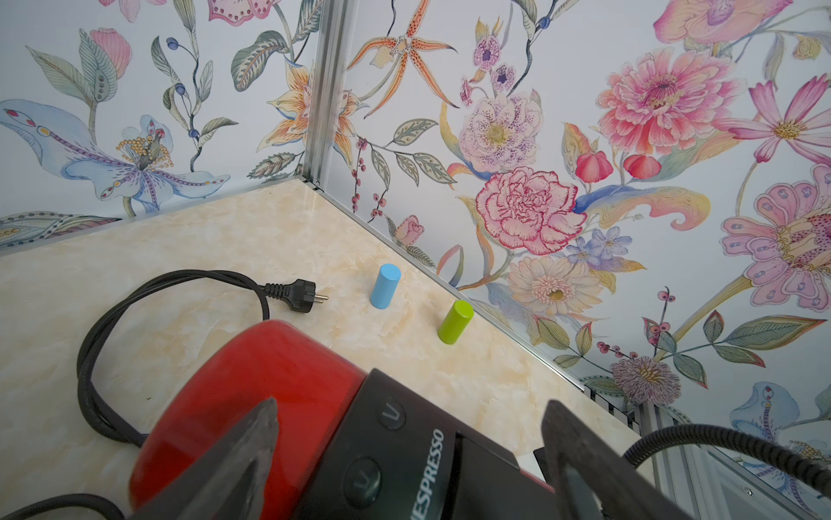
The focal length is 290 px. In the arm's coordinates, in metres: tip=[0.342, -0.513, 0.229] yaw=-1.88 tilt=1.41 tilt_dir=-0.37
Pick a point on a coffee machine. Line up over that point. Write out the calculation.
Coffee machine: at (269, 382)
Where the gripper would land: (397, 438)
Error right in the picture ≈ -0.049 m
Error up in the picture ≈ 0.015 m
Picture right, in the arm's axes = (cos(yaw), sin(yaw)) = (cos(-1.88), sin(-1.88)) = (-0.304, -0.953)
Picture up, in the arm's axes = (-sin(yaw), cos(yaw)) = (0.953, -0.304)
Move = error right × picture right + error up × picture up = -0.049 × (-0.304, -0.953) + 0.015 × (0.953, -0.304) = (0.029, 0.042) m
New position = tip + move = (0.342, -0.513) + (0.029, 0.042) = (0.371, -0.471) m
Length of the move = √(0.029² + 0.042²) = 0.051 m
Lined up before the move (within 0.02 m)? 0.051 ≥ 0.02, so no
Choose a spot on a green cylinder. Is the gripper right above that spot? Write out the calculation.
Green cylinder: at (455, 321)
Where the gripper would land: (397, 438)
Error right in the picture ≈ 0.125 m
Error up in the picture ≈ 0.216 m
Picture right, in the arm's axes = (cos(yaw), sin(yaw)) = (cos(-1.88), sin(-1.88)) = (-0.304, -0.953)
Picture up, in the arm's axes = (-sin(yaw), cos(yaw)) = (0.953, -0.304)
Move = error right × picture right + error up × picture up = 0.125 × (-0.304, -0.953) + 0.216 × (0.953, -0.304) = (0.168, -0.185) m
New position = tip + move = (0.342, -0.513) + (0.168, -0.185) = (0.510, -0.698) m
Length of the move = √(0.168² + (-0.185)²) = 0.250 m
Lined up (within 0.02 m)? 0.250 ≥ 0.02, so no
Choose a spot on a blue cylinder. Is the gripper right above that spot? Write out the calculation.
Blue cylinder: at (386, 287)
Where the gripper would land: (397, 438)
Error right in the picture ≈ 0.025 m (measured in the arm's xy plane; from this camera angle, the point appears left of the landing spot)
Error up in the picture ≈ 0.242 m
Picture right, in the arm's axes = (cos(yaw), sin(yaw)) = (cos(-1.88), sin(-1.88)) = (-0.304, -0.953)
Picture up, in the arm's axes = (-sin(yaw), cos(yaw)) = (0.953, -0.304)
Move = error right × picture right + error up × picture up = 0.025 × (-0.304, -0.953) + 0.242 × (0.953, -0.304) = (0.223, -0.097) m
New position = tip + move = (0.342, -0.513) + (0.223, -0.097) = (0.565, -0.610) m
Length of the move = √(0.223² + (-0.097)²) = 0.243 m
Lined up (within 0.02 m)? 0.243 ≥ 0.02, so no
